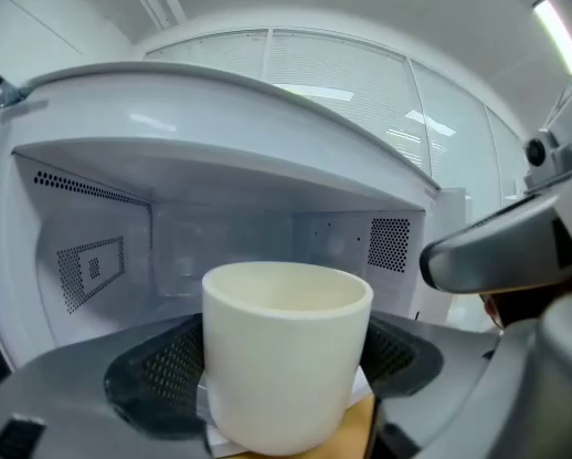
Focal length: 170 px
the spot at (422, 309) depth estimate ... 159 mm.
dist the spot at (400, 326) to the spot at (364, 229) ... 165 mm.
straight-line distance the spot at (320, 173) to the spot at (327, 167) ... 4 mm.
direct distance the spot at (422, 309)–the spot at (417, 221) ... 109 mm.
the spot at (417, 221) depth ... 145 mm.
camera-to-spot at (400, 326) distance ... 57 mm.
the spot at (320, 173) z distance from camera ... 77 mm.
